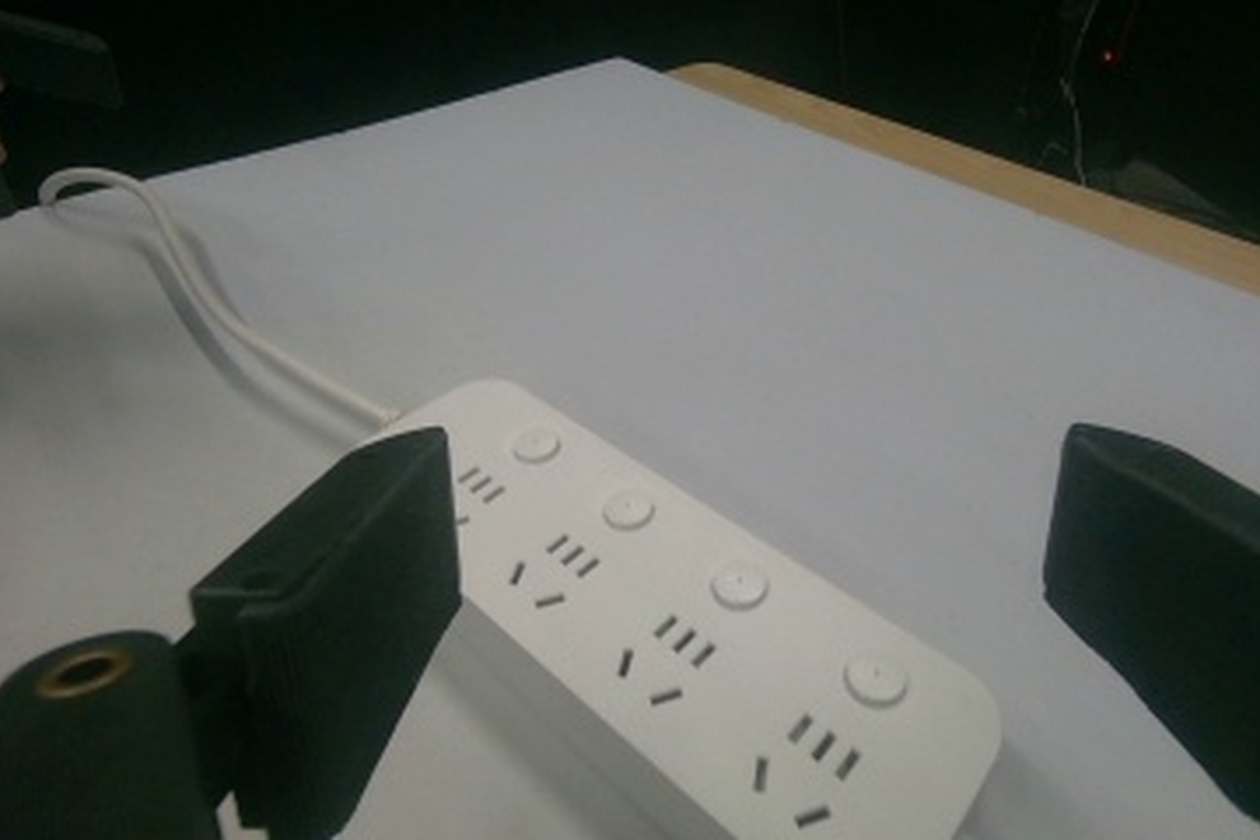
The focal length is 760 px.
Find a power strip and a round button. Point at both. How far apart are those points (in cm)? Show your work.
Power strip: at (757, 708), depth ≈ 17.8 cm
Round button: at (876, 677), depth ≈ 18.1 cm
Gap across the image ≈ 2.9 cm
Depth gap = 18.1 - 17.8 = 0.3 cm
Distance = sqrt(gap across the image^2 + depth gap^2) = sqrt(2.9^2 + 0.3^2) = 2.9 cm
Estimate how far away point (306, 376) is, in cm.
29.6
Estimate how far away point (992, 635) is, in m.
0.227
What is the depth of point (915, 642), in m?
0.191
